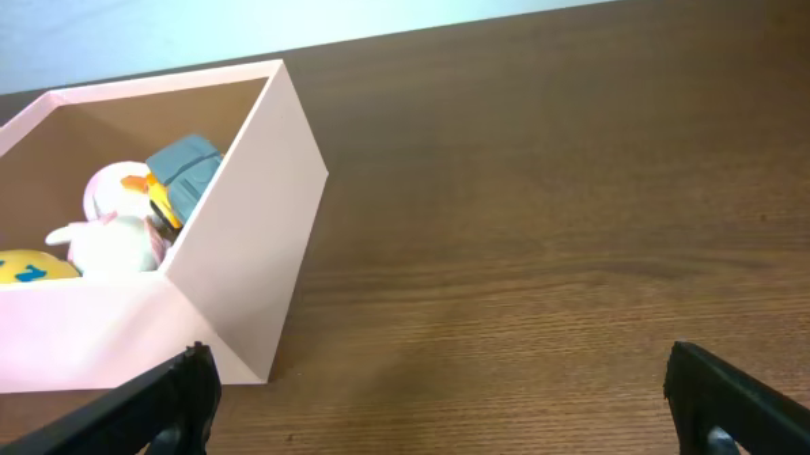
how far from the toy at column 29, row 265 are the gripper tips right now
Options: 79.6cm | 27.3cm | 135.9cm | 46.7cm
27.3cm
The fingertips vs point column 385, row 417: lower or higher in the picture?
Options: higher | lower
higher
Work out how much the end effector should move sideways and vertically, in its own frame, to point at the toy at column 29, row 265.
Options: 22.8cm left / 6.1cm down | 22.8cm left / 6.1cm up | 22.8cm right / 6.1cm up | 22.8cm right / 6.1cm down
22.8cm left / 6.1cm down
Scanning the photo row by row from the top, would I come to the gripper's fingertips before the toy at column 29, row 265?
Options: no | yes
no
